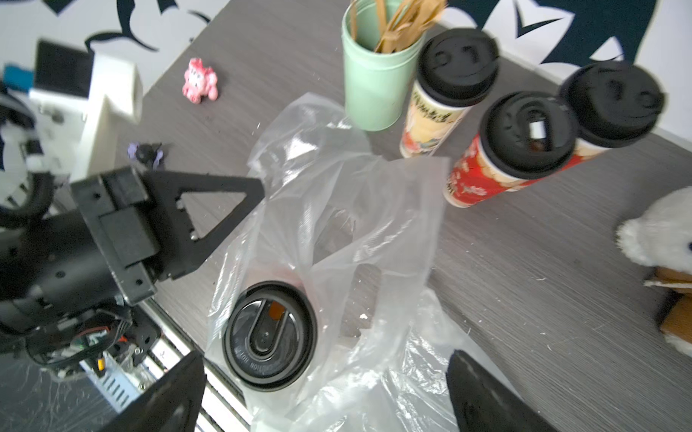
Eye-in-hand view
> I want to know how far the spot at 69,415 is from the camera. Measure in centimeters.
35.5
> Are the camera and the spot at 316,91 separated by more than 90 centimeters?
no
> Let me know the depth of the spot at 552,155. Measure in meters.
0.246
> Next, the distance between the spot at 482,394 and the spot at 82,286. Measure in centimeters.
20.0
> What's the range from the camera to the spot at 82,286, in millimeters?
135
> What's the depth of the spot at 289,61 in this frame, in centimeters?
49.5
